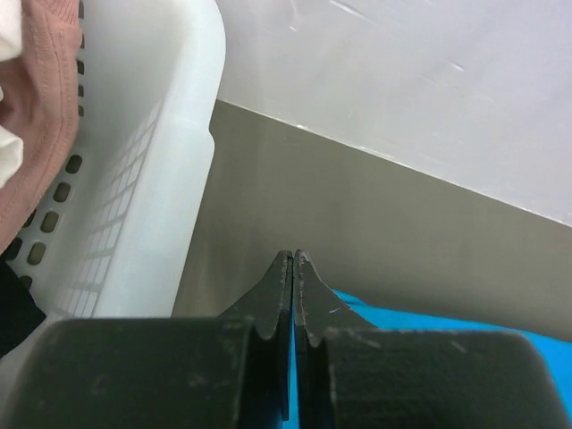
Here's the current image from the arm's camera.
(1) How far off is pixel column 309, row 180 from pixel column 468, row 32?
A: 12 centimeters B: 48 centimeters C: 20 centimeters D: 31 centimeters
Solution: A
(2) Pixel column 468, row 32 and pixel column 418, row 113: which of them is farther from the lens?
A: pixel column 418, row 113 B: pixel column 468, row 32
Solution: A
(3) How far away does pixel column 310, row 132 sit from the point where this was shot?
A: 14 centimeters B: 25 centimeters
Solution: B
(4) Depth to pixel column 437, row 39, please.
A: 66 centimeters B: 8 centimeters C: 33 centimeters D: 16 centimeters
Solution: D
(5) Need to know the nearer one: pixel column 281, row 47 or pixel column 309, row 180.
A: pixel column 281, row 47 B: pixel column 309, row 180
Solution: A
